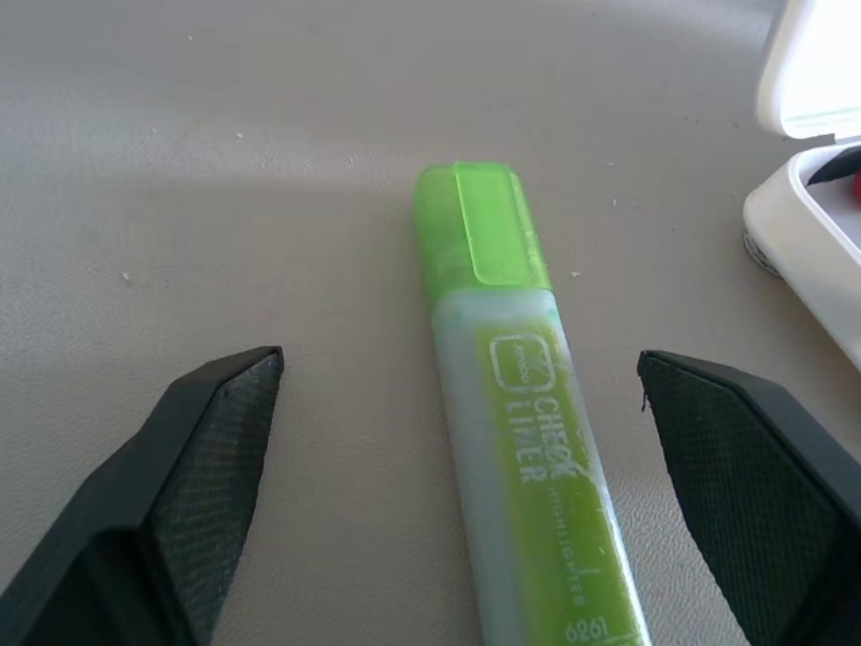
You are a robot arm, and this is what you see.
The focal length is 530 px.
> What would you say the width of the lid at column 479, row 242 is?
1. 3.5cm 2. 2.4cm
2
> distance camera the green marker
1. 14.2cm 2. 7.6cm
2
